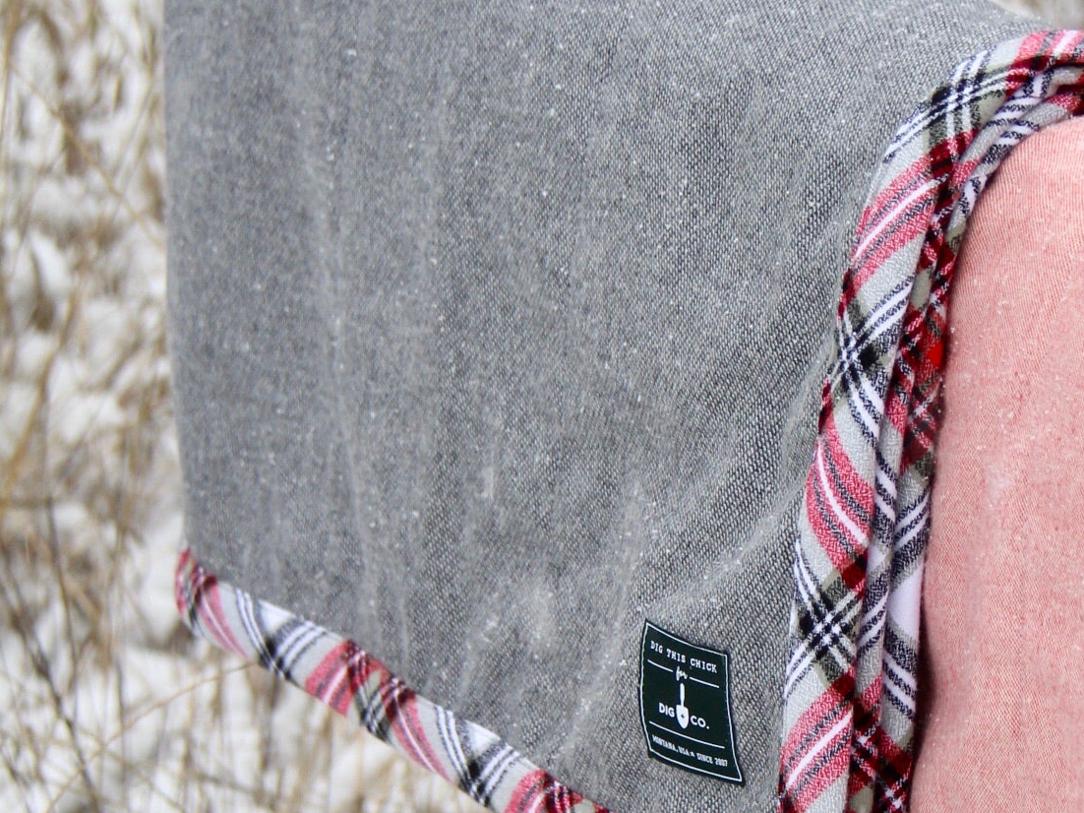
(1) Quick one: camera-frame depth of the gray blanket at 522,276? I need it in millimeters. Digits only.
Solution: 1041
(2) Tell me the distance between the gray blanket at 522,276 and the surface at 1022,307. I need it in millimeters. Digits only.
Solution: 230
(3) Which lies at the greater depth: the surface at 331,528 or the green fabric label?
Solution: surface at 331,528
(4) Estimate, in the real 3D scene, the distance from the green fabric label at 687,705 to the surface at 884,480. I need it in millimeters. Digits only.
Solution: 129
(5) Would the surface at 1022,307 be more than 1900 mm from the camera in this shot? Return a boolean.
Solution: False
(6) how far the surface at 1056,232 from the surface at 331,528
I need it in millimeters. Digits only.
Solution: 416
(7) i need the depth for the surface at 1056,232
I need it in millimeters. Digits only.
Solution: 887
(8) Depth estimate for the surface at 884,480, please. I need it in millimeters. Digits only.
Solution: 913
